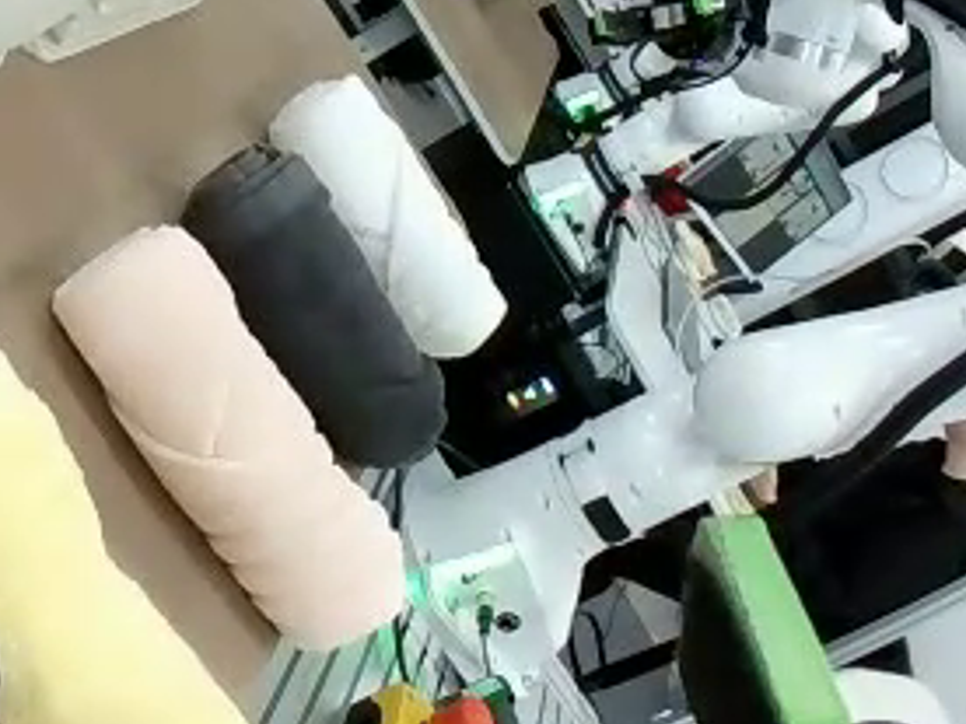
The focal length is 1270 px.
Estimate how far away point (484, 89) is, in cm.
216.3
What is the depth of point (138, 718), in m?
0.398
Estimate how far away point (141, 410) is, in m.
0.561
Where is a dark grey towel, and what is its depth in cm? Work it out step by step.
Location: (309, 302)
Edge pixels: (225, 162), (412, 457)
Apparent size = sqrt((412 - 225)^2 + (457 - 162)^2) = 349 px
Physical size: about 20.4 cm
Distance = focal length * physical size / apparent size = 1270 * 20.4 / 349 = 74.2 cm
